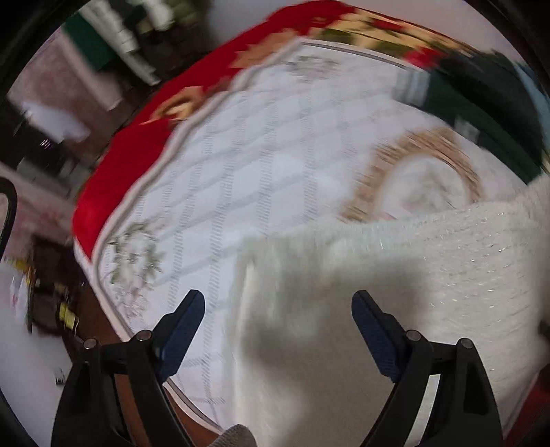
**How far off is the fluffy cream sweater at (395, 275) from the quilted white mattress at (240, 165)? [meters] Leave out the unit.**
0.245

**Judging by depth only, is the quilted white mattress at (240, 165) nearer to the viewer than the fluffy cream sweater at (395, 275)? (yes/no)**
No

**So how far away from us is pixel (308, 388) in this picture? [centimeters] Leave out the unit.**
17.9

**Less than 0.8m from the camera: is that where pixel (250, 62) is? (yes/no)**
Yes

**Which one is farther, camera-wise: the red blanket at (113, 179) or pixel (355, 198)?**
red blanket at (113, 179)

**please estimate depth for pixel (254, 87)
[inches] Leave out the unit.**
13.9

